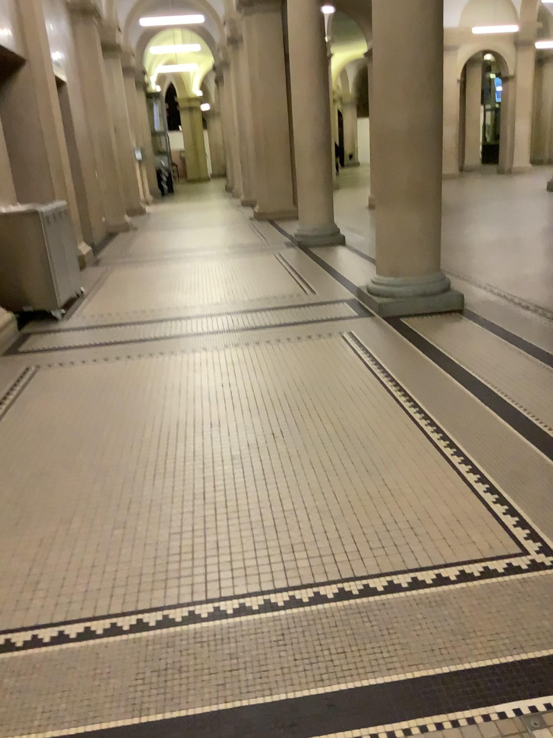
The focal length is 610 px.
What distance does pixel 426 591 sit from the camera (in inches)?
75.2

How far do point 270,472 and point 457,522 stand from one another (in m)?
0.83

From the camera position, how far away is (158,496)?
258 cm

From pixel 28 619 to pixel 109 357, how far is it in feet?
9.09

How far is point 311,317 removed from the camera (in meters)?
4.97

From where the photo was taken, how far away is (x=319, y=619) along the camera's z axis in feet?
6.00

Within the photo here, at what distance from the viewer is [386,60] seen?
4.63 metres

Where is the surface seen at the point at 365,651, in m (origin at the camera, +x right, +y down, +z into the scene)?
(0.25, 0.81, 1.70)

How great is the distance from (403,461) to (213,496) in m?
0.85

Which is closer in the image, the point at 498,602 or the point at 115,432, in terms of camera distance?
the point at 498,602

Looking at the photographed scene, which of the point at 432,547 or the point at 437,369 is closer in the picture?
the point at 432,547

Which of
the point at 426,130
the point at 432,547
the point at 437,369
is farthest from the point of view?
the point at 426,130

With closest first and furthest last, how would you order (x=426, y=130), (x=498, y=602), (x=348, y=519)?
1. (x=498, y=602)
2. (x=348, y=519)
3. (x=426, y=130)

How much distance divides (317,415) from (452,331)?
1675mm

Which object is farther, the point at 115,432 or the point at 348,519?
the point at 115,432

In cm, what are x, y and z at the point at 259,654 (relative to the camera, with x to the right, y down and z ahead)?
(-5, 83, 172)

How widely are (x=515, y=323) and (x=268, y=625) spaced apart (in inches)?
131

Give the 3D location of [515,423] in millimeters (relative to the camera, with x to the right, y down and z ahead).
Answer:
(1155, 302, 2934)

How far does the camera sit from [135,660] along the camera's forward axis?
5.69ft

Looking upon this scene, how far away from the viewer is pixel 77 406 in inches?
142

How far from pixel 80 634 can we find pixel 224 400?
1.80 m

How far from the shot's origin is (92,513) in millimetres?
2488

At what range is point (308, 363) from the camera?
4.01m
